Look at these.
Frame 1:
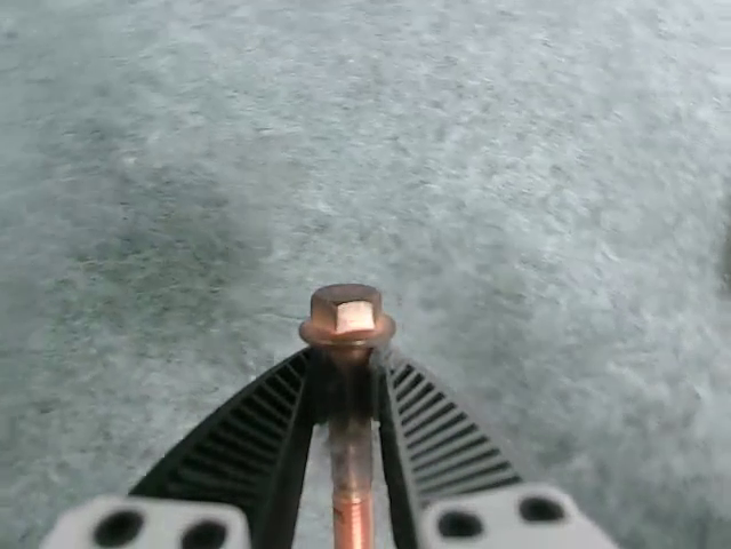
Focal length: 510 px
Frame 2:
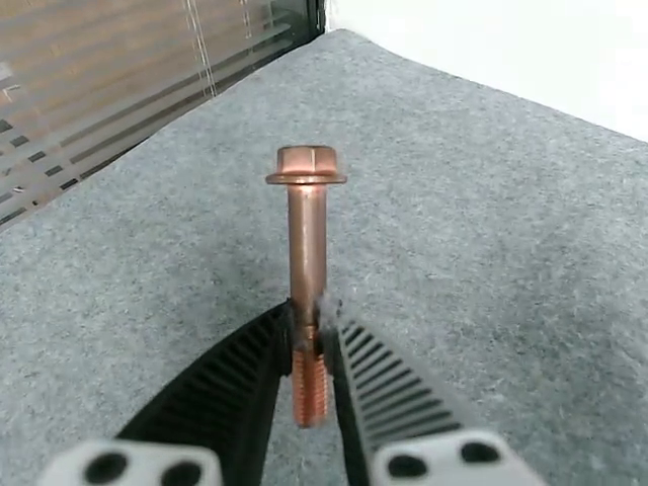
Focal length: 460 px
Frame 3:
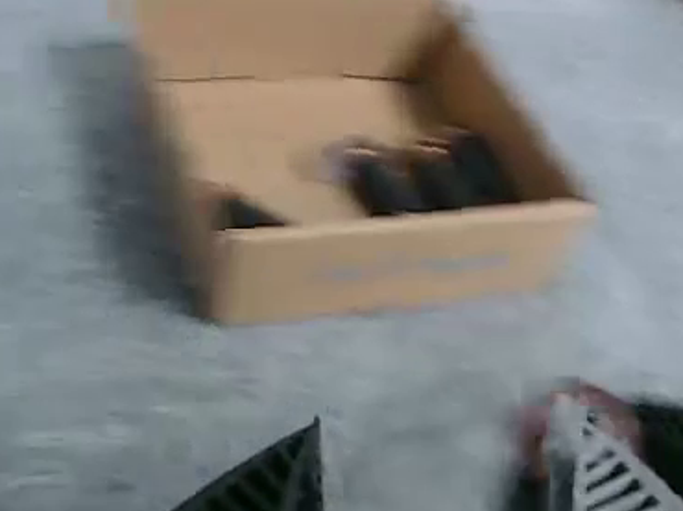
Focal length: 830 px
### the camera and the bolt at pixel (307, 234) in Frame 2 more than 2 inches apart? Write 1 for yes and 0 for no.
1

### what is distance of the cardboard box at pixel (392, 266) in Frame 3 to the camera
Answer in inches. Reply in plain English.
Approximately 12.2 inches.

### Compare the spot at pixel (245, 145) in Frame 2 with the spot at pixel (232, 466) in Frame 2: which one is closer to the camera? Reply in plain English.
The spot at pixel (232, 466) in Frame 2 is nearer.

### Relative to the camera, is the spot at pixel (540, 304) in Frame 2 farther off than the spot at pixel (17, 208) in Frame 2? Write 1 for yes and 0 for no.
0

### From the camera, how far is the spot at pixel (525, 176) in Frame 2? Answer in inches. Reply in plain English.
I'd say 17.2 inches.

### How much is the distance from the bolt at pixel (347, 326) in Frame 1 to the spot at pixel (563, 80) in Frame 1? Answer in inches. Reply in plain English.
approx 9.6 inches

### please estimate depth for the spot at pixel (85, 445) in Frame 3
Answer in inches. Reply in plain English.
The camera is 10.3 inches from the spot at pixel (85, 445) in Frame 3.

